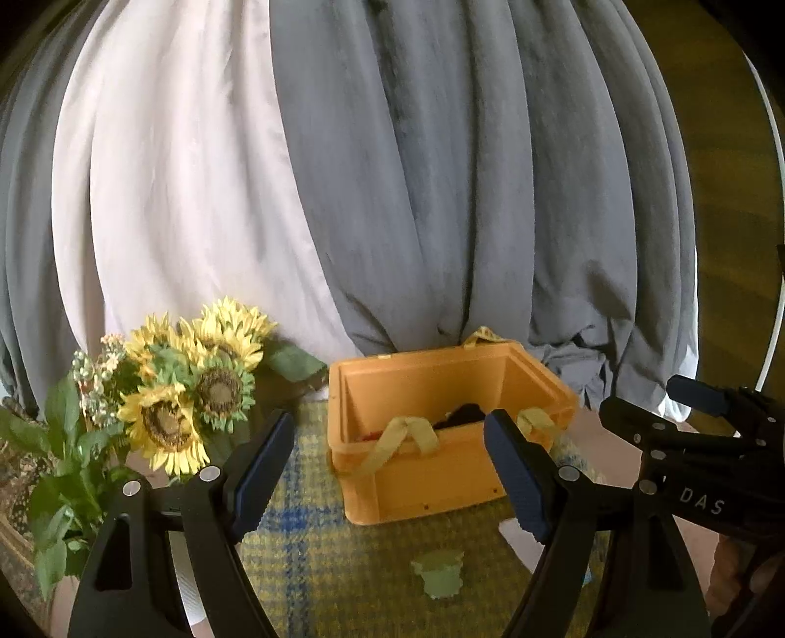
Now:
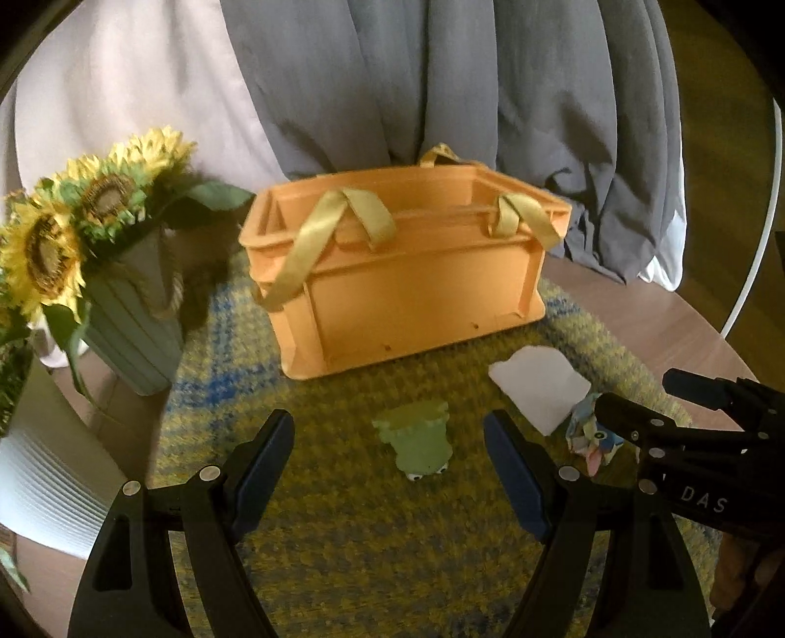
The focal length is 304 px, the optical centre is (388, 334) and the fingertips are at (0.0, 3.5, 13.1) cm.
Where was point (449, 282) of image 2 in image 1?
[476, 466]
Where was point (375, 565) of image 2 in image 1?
out of view
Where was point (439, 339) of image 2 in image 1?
[465, 501]
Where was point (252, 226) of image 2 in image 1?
[335, 428]
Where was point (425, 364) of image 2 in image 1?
[452, 519]
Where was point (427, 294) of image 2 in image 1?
[458, 474]
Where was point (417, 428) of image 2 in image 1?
[440, 570]
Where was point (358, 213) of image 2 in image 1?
[414, 438]
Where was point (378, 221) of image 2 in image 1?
[428, 443]
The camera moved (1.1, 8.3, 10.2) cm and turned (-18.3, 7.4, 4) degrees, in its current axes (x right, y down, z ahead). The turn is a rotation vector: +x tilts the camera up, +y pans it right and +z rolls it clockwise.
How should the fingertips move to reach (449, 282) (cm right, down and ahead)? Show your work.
Match in image 1: (476, 466)
Lens distortion: too large to triangulate
Depth ≈ 25.5 cm
Right of the camera ≈ 5.3 cm
Down from the camera ≈ -4.5 cm
From the fingertips = (right, down, depth) − fingertips = (5.3, -4.5, 25.5) − (0.0, 3.5, 13.1) = (5.3, -8.0, 12.4) cm
Between the fingers? no
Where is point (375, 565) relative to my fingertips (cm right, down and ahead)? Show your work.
Match in image 1: out of view, so can't triangulate
Depth ≈ 15.0 cm
Right of the camera ≈ -0.8 cm
Down from the camera ≈ 14.6 cm
From the fingertips = (right, down, depth) − fingertips = (-0.8, 14.6, 15.0) − (0.0, 3.5, 13.1) = (-0.8, 11.1, 1.9) cm
Between the fingers? no
